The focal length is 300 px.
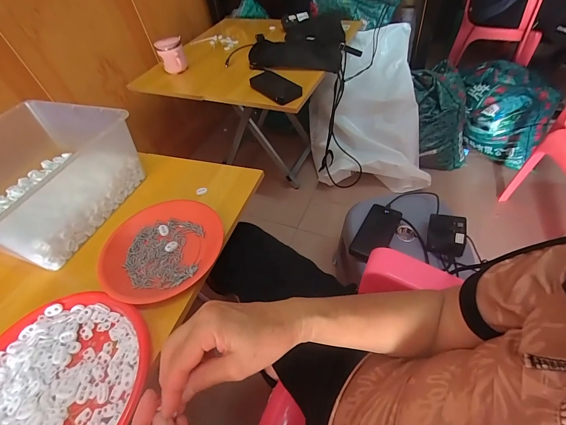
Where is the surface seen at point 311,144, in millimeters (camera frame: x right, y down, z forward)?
(118, -283, 1231)

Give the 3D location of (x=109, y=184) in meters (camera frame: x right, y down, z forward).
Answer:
(-0.323, -0.051, 0.552)

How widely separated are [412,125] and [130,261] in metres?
0.98

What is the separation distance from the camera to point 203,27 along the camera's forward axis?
4.125 feet

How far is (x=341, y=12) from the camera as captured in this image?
0.99 meters

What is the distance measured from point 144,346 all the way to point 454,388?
13.97 inches

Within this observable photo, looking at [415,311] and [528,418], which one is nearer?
[528,418]

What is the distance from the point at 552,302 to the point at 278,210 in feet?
3.28

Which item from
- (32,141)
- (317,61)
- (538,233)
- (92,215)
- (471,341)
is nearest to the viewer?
(471,341)

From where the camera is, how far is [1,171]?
60.2cm

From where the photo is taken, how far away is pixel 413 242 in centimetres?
68.2

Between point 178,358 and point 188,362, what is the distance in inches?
0.40

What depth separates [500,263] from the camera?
0.31 m

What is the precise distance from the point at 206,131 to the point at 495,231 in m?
1.11

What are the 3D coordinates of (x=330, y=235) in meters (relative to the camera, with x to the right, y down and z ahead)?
(0.171, 0.084, 1.080)

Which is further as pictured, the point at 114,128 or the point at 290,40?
the point at 290,40

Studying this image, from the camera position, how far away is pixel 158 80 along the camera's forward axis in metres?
0.91

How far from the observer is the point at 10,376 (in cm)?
37.3

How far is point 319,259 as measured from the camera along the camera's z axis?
1054 mm

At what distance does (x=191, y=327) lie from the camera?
10.19 inches

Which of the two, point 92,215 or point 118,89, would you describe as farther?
point 118,89

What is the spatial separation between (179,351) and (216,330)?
0.04 meters

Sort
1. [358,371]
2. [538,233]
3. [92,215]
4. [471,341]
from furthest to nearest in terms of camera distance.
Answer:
[538,233], [92,215], [358,371], [471,341]
